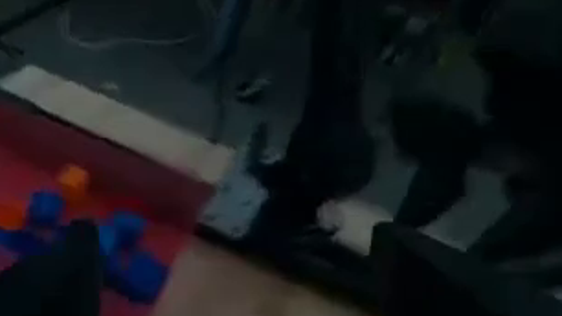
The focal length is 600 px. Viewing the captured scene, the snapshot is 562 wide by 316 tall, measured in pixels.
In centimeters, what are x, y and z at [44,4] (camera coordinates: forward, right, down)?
(286.9, -119.6, -78.0)

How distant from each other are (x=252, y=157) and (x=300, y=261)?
0.170 m

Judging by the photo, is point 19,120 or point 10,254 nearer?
point 10,254

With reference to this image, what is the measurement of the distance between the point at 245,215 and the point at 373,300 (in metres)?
0.158

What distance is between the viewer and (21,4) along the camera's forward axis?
109.25 inches

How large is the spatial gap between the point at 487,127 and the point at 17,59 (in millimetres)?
2393

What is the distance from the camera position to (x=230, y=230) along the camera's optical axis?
629 mm

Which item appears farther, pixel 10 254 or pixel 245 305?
pixel 245 305

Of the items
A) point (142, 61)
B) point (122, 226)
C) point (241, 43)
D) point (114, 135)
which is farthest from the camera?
point (241, 43)

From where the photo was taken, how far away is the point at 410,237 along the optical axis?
0.339 feet

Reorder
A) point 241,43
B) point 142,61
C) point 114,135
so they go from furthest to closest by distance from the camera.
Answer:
point 241,43
point 142,61
point 114,135

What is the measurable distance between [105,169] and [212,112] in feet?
6.444

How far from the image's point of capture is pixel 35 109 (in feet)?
2.277

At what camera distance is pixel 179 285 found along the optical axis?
1.861 feet

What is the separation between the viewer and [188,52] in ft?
9.716

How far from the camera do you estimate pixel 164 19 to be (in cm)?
321.5

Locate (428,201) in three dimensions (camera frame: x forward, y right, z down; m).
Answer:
(0.389, 0.090, 0.027)

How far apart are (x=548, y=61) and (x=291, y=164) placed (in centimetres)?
30.3

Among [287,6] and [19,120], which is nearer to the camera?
[19,120]

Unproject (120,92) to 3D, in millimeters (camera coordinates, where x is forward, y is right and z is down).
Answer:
(2442, -680, -275)

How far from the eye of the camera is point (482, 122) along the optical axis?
0.367 meters

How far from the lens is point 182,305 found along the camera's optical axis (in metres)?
0.549
